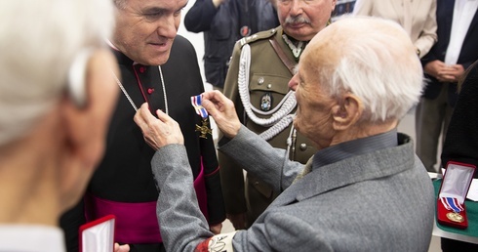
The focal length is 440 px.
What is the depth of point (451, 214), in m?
1.474
